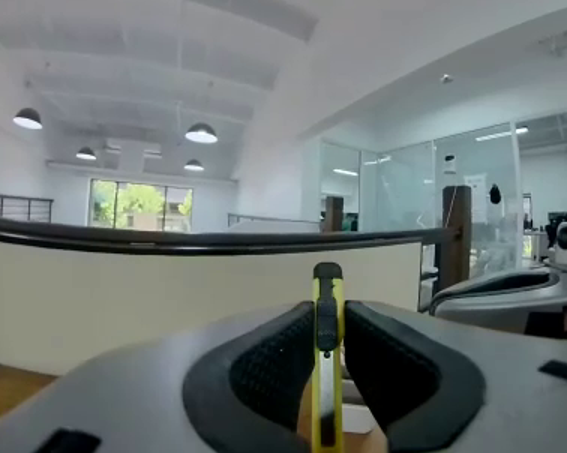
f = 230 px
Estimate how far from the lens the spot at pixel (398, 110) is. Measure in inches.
I'd estimate 132.9 in.
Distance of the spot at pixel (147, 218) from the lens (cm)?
I'd say 548.8 cm.
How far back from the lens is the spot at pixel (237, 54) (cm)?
The spot at pixel (237, 54) sits about 312.1 cm away.
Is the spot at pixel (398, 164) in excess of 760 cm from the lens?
no
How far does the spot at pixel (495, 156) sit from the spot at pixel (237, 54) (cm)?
I'd say 424.1 cm.
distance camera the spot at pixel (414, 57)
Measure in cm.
It's 121.9 cm away.
